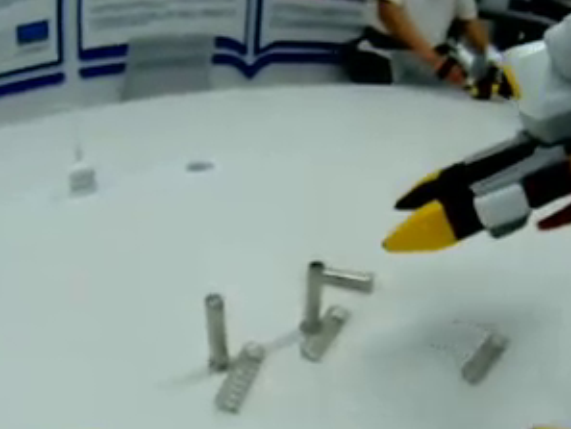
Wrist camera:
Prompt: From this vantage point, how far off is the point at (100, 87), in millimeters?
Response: 1991 millimeters

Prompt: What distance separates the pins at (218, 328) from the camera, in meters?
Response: 0.243 meters

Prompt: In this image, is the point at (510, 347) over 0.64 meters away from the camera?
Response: No

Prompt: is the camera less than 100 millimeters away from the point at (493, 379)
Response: No

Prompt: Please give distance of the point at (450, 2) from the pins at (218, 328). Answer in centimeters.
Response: 171.8 centimeters

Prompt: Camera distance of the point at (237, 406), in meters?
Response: 0.233 meters

